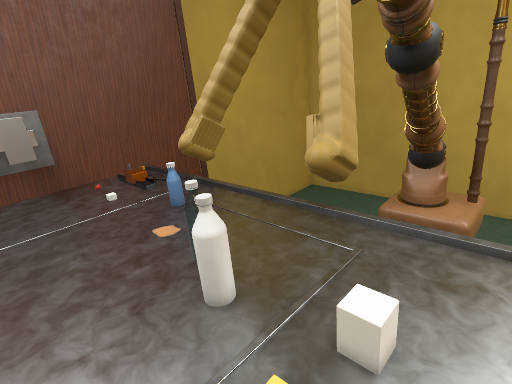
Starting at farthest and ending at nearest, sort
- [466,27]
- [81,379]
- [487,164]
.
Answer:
[487,164]
[466,27]
[81,379]

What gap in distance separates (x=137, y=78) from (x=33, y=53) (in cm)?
54.7

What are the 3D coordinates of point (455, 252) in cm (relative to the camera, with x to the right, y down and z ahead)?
(48.9, 14.8, 71.8)

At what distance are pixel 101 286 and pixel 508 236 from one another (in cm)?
281.7

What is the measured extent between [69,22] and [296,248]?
1.760 metres

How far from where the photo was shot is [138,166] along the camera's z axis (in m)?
2.014

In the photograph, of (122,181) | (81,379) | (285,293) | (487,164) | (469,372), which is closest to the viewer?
(469,372)

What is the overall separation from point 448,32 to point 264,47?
1.587 m

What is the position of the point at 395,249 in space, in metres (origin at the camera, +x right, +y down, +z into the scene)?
(0.360, 0.148, 0.756)

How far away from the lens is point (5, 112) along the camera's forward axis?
58.32 inches

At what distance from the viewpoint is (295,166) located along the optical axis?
3587 millimetres

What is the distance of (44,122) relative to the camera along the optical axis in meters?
1.602

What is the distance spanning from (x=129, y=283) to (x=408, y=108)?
988 mm

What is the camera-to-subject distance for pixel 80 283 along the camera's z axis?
0.752 m

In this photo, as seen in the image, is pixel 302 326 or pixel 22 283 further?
pixel 22 283

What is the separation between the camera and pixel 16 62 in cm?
147.9

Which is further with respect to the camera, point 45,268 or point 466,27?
point 466,27

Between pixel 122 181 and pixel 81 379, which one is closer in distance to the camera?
pixel 81 379

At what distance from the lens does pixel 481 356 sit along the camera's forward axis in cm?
45.6

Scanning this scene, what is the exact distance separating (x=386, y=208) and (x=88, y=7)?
1.933 m

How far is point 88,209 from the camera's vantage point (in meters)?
1.282

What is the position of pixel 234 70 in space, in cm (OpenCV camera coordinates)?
(-2.2, -12.5, 30.1)

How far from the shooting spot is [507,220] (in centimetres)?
251.2
